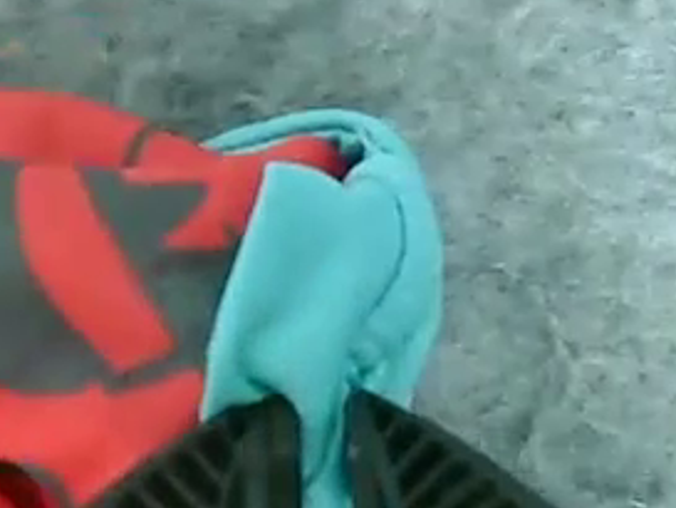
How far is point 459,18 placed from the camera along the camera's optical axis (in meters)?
0.20

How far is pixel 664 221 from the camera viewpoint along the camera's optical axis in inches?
8.03

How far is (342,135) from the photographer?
0.634 feet

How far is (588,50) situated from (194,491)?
4.70 inches

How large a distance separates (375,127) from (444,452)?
0.09m

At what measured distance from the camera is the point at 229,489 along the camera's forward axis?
0.11 metres

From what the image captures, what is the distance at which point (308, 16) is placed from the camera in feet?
0.66

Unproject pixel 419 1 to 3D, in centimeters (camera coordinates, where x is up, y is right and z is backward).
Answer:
(4.5, 1.5, -19.8)

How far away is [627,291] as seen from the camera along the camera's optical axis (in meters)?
0.21

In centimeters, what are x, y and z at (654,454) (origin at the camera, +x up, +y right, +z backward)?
(-3.9, 6.2, -21.6)

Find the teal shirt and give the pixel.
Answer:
(333, 261)

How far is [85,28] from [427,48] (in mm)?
62

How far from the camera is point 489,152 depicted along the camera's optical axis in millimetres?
204

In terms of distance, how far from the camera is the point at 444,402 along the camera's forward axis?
0.22 meters

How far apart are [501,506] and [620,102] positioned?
10.9 cm
